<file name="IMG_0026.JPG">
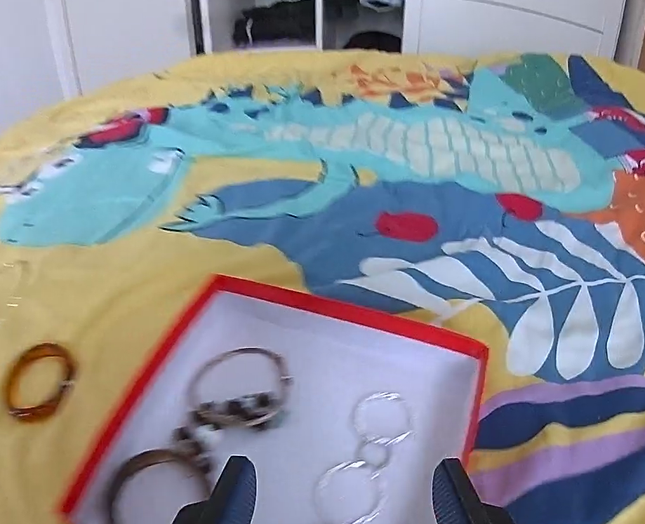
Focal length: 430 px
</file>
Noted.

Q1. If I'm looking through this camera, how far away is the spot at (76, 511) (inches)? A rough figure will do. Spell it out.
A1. eight inches

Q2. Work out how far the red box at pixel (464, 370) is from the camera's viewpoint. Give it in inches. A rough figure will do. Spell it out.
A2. eleven inches

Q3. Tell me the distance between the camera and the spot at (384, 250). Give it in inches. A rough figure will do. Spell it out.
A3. fifteen inches

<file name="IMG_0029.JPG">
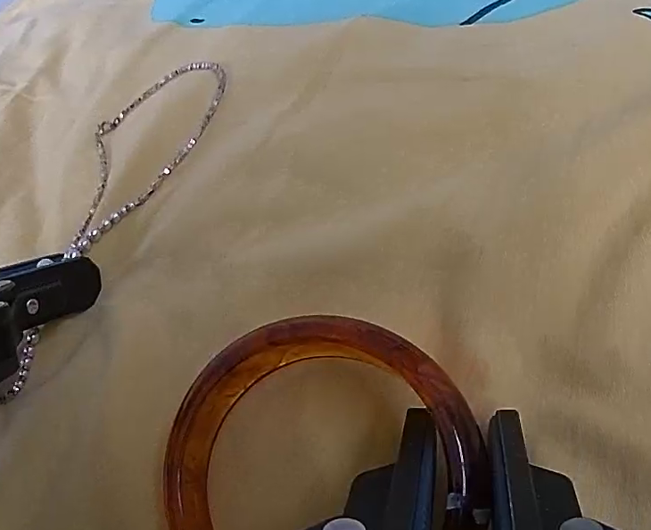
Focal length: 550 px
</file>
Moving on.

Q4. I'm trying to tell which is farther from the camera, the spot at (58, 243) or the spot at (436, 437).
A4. the spot at (58, 243)

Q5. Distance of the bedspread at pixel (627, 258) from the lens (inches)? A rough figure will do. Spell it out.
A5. five inches

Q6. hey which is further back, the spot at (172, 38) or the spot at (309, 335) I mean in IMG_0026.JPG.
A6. the spot at (172, 38)

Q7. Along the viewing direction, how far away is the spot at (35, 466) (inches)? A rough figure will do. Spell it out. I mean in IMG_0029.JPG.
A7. six inches

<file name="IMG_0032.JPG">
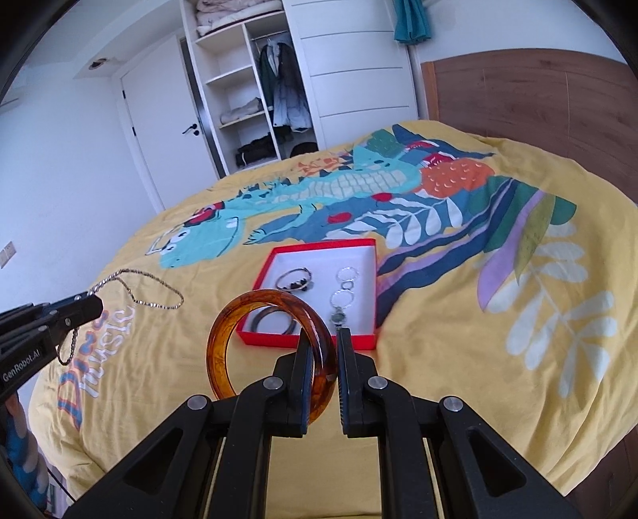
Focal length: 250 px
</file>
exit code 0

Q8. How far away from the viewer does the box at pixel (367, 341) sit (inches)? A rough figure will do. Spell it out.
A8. twelve inches

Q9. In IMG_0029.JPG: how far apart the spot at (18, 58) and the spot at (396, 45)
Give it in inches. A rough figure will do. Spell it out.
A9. thirteen inches

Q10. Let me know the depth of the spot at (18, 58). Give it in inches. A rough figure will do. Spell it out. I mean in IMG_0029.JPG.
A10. fifteen inches

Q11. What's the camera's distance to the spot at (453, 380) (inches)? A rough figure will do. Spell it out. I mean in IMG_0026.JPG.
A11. eleven inches

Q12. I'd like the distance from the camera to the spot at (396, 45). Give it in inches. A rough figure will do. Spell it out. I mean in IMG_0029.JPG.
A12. nine inches

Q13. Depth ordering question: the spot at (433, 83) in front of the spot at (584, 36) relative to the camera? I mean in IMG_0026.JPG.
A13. yes

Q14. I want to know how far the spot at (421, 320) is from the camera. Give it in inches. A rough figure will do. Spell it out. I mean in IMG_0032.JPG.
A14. twelve inches

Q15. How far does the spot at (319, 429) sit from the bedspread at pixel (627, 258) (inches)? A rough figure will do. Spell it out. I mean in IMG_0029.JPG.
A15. four inches

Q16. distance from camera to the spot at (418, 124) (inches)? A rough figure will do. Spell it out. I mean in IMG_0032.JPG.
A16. thirty-five inches

